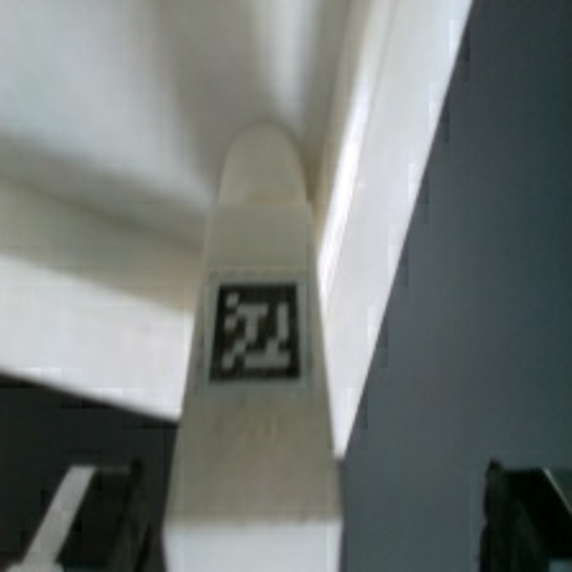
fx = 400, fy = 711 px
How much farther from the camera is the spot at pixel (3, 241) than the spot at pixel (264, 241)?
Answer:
2.2 centimeters
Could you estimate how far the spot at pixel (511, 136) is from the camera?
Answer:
15.7 centimeters
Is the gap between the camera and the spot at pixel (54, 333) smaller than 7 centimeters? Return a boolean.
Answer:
false
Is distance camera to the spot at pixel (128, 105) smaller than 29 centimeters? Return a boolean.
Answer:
true
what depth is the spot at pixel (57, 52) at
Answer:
13.5 centimeters
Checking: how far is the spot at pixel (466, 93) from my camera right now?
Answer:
15.1 centimeters
